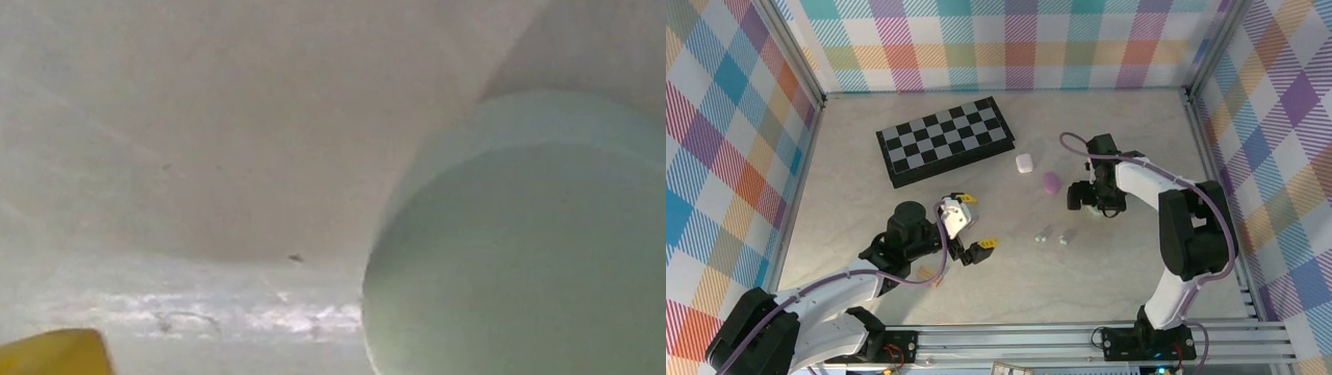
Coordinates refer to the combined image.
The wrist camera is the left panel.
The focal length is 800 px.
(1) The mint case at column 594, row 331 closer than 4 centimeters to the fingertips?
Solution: yes
